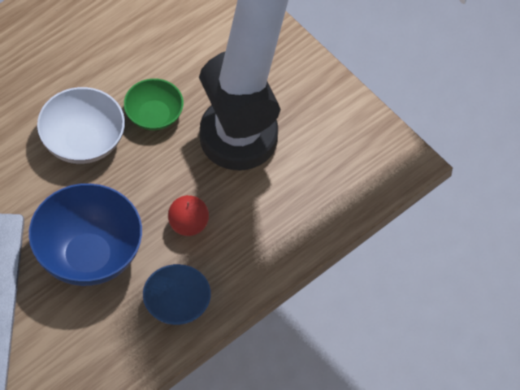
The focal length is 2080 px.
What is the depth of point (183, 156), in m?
3.346
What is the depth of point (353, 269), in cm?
413.5
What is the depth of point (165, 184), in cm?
331.7
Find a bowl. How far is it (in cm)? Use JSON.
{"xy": [85, 234], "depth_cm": 326.2}
